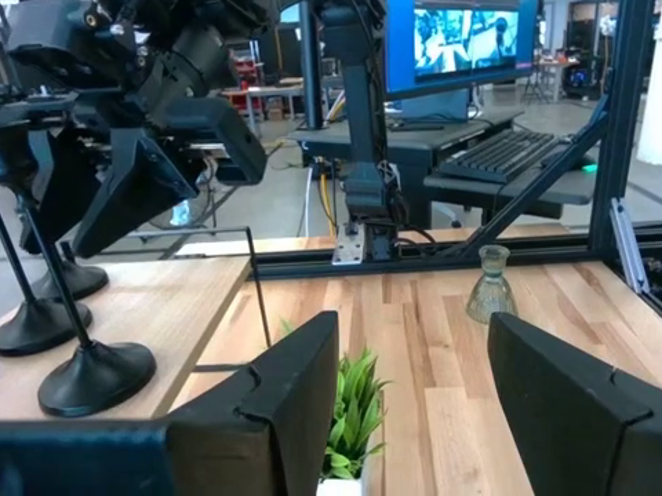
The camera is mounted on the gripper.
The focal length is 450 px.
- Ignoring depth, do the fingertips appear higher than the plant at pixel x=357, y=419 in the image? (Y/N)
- Y.
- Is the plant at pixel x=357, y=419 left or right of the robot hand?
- From what I can see, left.
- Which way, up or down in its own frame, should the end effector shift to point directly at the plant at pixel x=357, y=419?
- For pointing at the plant at pixel x=357, y=419, the required vertical shift in the end effector's frame is down.
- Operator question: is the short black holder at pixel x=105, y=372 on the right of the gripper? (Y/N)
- N.
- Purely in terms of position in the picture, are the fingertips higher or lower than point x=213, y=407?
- The fingertips are higher in the picture.
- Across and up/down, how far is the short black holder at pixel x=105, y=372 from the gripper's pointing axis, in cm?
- Move the gripper 18.7 cm to the left and 11.8 cm down.
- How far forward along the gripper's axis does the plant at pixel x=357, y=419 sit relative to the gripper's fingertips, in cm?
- Estimated 17.2 cm.
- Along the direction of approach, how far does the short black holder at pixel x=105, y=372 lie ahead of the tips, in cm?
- Estimated 14.9 cm.
